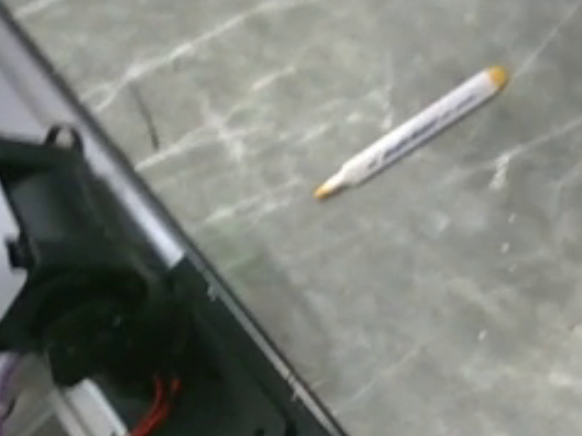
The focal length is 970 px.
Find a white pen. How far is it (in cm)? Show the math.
Location: (485, 84)
Edges: (317, 198), (504, 73)
Size in pixels = sqrt((504 - 317)^2 + (198 - 73)^2) = 225 px
Actual size ≈ 11.3 cm
Distance from the camera = focal length * actual size / size in pixels = 970 * 11.3 / 225 = 48.7 cm
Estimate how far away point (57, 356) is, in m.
0.418
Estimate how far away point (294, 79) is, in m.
0.522
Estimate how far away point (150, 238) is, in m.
0.526
